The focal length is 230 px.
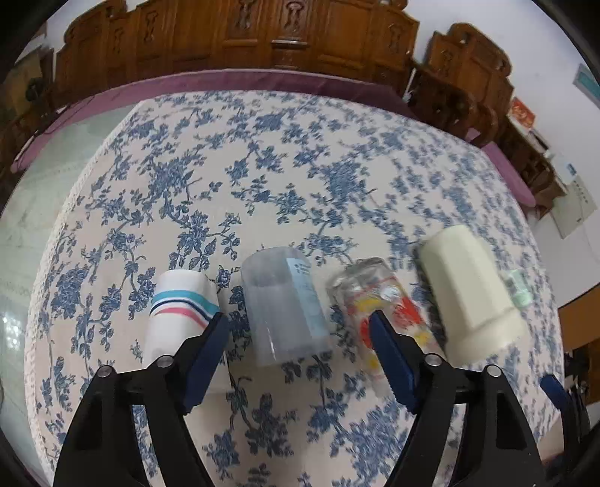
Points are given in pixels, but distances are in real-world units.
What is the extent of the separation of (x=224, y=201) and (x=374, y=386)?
24.9 cm

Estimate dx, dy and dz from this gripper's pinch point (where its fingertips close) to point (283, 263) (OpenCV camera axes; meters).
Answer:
(-0.012, -0.028, 0.038)

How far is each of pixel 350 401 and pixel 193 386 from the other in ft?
0.504

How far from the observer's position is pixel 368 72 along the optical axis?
80.9 cm

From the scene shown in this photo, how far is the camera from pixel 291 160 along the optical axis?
0.299 m

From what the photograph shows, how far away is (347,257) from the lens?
9.39 inches

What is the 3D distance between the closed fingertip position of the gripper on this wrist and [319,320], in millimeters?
28

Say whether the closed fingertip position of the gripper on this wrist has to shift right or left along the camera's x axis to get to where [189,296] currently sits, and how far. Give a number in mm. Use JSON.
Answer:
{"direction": "left", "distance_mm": 75}

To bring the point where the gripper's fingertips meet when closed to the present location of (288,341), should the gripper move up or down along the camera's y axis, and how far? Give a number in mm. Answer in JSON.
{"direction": "down", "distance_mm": 21}

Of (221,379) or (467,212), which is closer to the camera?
(221,379)

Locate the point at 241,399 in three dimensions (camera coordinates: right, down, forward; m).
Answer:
(-0.048, 0.119, 0.159)

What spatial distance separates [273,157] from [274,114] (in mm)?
131

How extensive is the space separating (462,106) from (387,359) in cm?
83.3

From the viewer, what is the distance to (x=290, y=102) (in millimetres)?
393

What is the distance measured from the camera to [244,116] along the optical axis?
1.129ft

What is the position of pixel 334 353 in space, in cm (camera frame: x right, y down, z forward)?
(3.1, 8.8, 19.0)

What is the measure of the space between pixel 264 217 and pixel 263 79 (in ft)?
2.596

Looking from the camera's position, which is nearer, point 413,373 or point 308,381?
point 413,373

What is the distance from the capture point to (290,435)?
0.488 ft

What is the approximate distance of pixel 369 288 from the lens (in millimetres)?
168

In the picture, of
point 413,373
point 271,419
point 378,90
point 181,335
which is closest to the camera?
point 413,373

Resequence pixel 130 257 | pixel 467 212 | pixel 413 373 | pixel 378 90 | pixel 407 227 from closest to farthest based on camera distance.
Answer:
pixel 413 373 → pixel 130 257 → pixel 407 227 → pixel 467 212 → pixel 378 90

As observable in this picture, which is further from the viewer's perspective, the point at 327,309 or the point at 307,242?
the point at 307,242

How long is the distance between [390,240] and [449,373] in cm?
21.4

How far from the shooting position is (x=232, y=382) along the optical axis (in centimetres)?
16.5

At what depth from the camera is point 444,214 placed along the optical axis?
0.304 m

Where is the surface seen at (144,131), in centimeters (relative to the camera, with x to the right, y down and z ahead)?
(-27.8, -22.0, 30.0)
